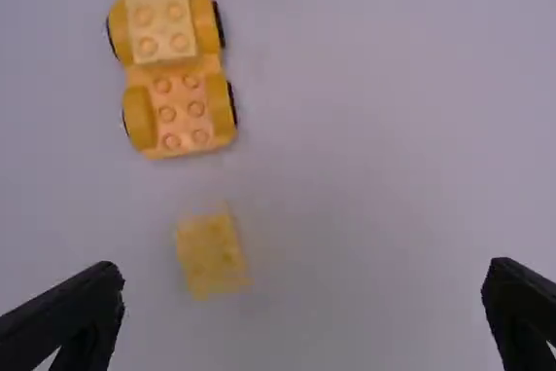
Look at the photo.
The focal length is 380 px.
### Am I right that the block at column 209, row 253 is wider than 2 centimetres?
yes

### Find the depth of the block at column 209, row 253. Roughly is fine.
I'd say 21 centimetres.

